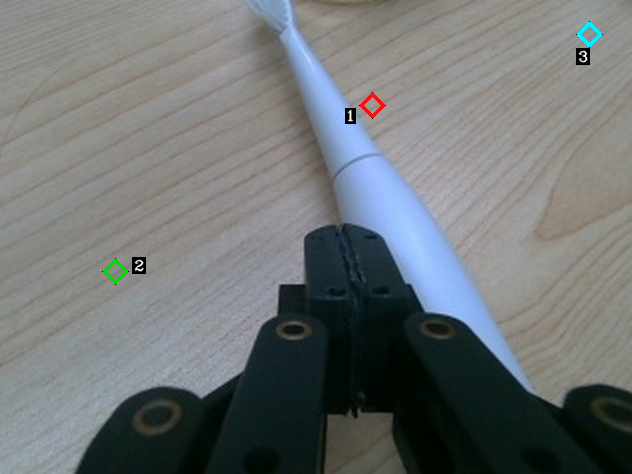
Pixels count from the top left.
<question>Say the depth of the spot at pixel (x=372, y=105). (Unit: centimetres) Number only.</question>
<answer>14.6</answer>
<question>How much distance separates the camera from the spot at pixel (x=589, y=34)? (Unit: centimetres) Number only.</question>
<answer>16.9</answer>
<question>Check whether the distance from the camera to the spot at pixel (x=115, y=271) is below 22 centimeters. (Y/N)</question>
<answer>Y.</answer>
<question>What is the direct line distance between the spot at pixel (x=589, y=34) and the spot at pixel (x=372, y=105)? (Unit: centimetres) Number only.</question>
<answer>9.5</answer>
